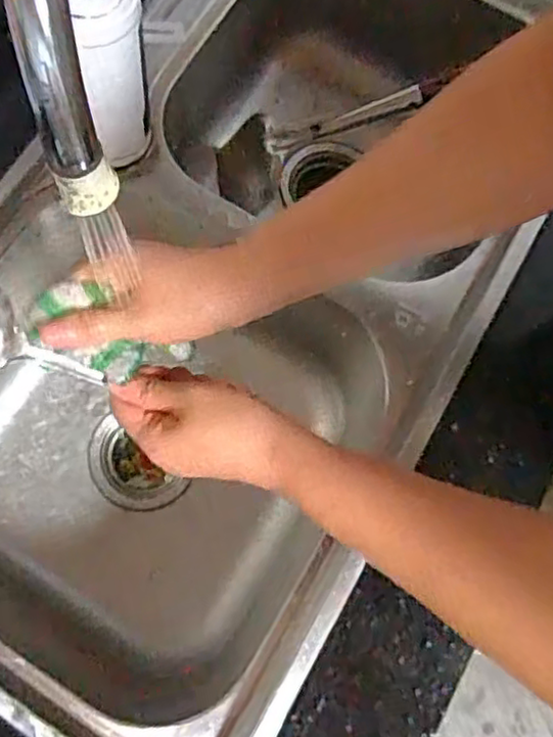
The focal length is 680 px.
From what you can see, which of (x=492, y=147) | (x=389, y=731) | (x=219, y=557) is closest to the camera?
(x=492, y=147)

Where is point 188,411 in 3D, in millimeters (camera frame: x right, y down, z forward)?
(-53, 24, 403)

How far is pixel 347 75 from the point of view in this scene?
0.753m

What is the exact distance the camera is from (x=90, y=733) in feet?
1.499

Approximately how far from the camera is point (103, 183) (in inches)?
10.90

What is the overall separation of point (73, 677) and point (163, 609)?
0.318ft

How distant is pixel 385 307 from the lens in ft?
1.840

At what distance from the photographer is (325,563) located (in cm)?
50.5

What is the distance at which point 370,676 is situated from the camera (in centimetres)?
47.6

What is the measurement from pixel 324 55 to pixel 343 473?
0.533 meters

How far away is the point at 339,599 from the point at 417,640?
5.5cm

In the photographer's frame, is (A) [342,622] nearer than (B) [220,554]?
Yes

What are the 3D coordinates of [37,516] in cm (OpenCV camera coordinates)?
(-23.3, 14.2, 65.2)

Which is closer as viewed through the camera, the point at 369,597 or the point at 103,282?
the point at 103,282

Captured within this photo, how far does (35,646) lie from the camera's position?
1.901 feet

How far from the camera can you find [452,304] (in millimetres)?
554

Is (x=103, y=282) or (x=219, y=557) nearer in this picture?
(x=103, y=282)

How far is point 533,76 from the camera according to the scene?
370 mm

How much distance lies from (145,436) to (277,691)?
199mm

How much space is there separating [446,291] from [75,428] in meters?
0.376

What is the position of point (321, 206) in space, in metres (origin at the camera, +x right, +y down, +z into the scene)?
(0.024, -0.093, 0.391)

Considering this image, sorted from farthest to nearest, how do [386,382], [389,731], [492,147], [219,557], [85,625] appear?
[219,557]
[85,625]
[386,382]
[389,731]
[492,147]

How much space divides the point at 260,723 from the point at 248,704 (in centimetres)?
1.4
